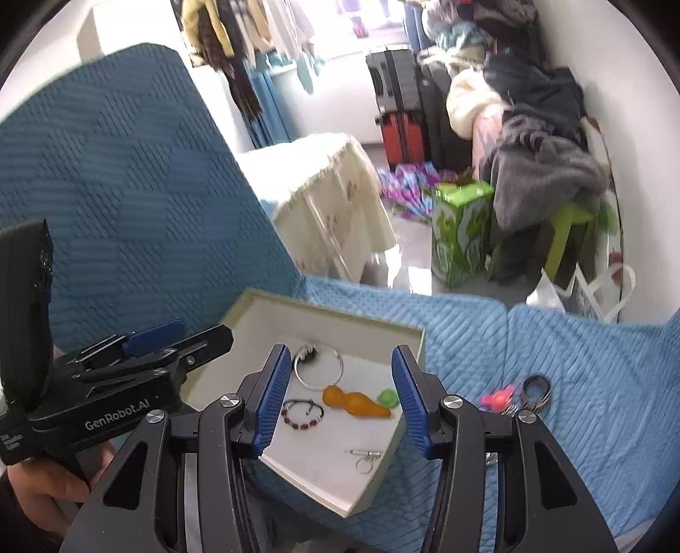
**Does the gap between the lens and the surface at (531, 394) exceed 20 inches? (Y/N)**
N

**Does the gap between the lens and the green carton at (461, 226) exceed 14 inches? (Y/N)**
Y

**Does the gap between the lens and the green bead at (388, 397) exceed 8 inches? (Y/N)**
Y

